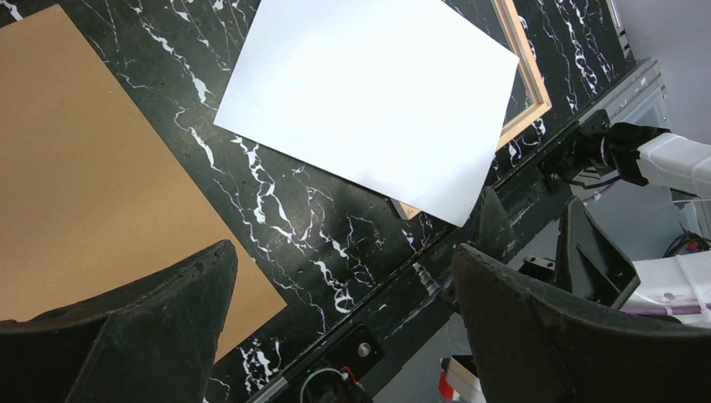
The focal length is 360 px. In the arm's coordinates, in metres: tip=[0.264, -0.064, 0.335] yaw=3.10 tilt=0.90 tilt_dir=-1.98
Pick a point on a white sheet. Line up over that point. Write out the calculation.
White sheet: at (371, 80)
Where the gripper would land: (239, 205)
Offset right in the picture ≈ 0.177 m
Offset up in the picture ≈ 0.168 m
Picture right, in the arm's axes = (cos(yaw), sin(yaw)) = (cos(3.10), sin(3.10)) = (-0.999, 0.042)
Picture up, in the arm's axes = (-sin(yaw), cos(yaw)) = (-0.042, -0.999)
Move = offset right × picture right + offset up × picture up = 0.177 × (-0.999, 0.042) + 0.168 × (-0.042, -0.999) = (-0.184, -0.160) m
New position = tip + move = (0.264, -0.064) + (-0.184, -0.160) = (0.080, -0.224) m
Length of the move = √((-0.184)² + (-0.160)²) = 0.244 m
Lined up to begin with (within 0.02 m)? 0.244 ≥ 0.02, so no
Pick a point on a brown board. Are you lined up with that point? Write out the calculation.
Brown board: at (110, 216)
Where the gripper would land: (239, 205)
Offset right in the picture ≈ -0.136 m
Offset up in the picture ≈ -0.008 m
Picture right, in the arm's axes = (cos(yaw), sin(yaw)) = (cos(3.10), sin(3.10)) = (-0.999, 0.042)
Picture up, in the arm's axes = (-sin(yaw), cos(yaw)) = (-0.042, -0.999)
Move = offset right × picture right + offset up × picture up = -0.136 × (-0.999, 0.042) + (-0.008) × (-0.042, -0.999) = (0.136, 0.002) m
New position = tip + move = (0.264, -0.064) + (0.136, 0.002) = (0.400, -0.062) m
Length of the move = √(0.136² + 0.002²) = 0.136 m
Lined up (within 0.02 m)? 0.136 ≥ 0.02, so no
